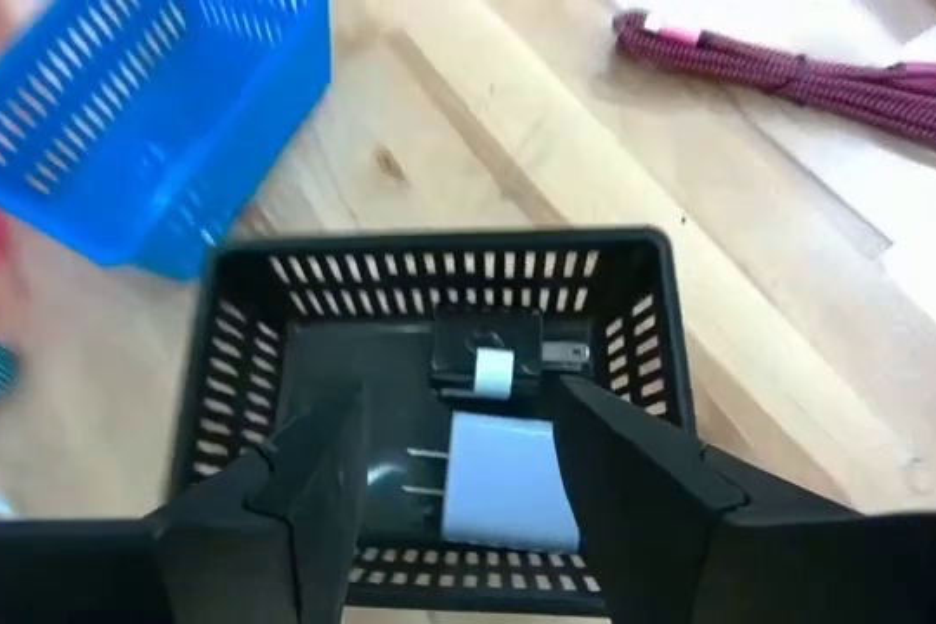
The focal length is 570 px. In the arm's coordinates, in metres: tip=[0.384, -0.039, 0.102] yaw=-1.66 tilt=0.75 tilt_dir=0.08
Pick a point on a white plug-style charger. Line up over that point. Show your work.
White plug-style charger: at (500, 477)
Spot straight below the gripper: (492, 455)
Offset right in the picture ≈ 0.003 m
Offset up in the picture ≈ -0.007 m
Picture right, in the arm's axes = (cos(yaw), sin(yaw)) = (cos(-1.66), sin(-1.66)) = (-0.089, -0.996)
Picture up, in the arm's axes = (-sin(yaw), cos(yaw)) = (0.996, -0.089)
Move = offset right × picture right + offset up × picture up = 0.003 × (-0.089, -0.996) + (-0.007) × (0.996, -0.089) = (-0.007, -0.002) m
Target = tip + move = (0.384, -0.039) + (-0.007, -0.002) = (0.377, -0.041) m
Length of the move = √((-0.007)² + (-0.002)²) = 0.007 m
Lined up before the move (within 0.02 m)? 0.007 < 0.02, so yes
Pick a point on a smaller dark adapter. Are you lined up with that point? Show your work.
Smaller dark adapter: at (486, 352)
Spot straight below the gripper: (492, 455)
Offset right in the picture ≈ 0.000 m
Offset up in the picture ≈ 0.033 m
Picture right, in the arm's axes = (cos(yaw), sin(yaw)) = (cos(-1.66), sin(-1.66)) = (-0.089, -0.996)
Picture up, in the arm's axes = (-sin(yaw), cos(yaw)) = (0.996, -0.089)
Move = offset right × picture right + offset up × picture up = 0.000 × (-0.089, -0.996) + 0.033 × (0.996, -0.089) = (0.033, -0.003) m
Target = tip + move = (0.384, -0.039) + (0.033, -0.003) = (0.417, -0.042) m
Length of the move = √(0.033² + (-0.003)²) = 0.033 m
Lined up (within 0.02 m)? 0.033 ≥ 0.02, so no
